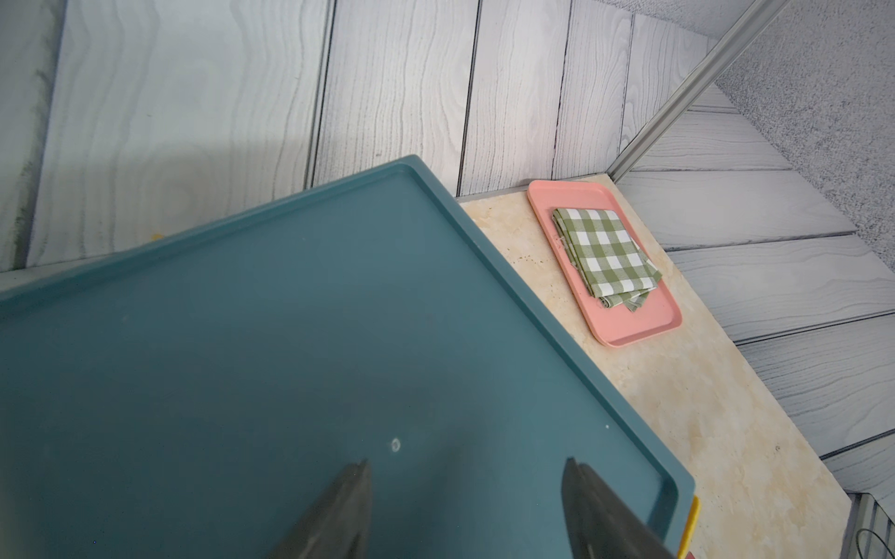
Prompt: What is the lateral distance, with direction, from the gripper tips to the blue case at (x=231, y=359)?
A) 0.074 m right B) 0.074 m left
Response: B

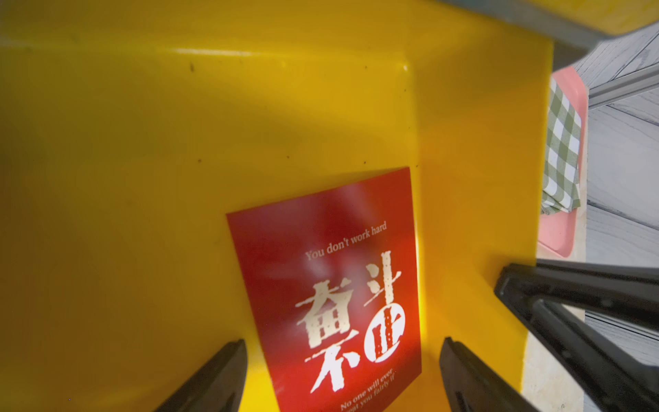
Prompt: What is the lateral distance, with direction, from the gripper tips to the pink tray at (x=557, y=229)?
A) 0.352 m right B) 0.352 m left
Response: A

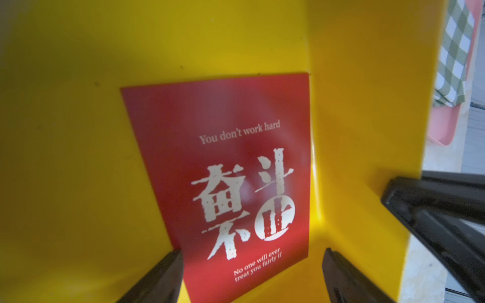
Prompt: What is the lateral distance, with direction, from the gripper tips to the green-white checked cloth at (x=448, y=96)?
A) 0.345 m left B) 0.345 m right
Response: B

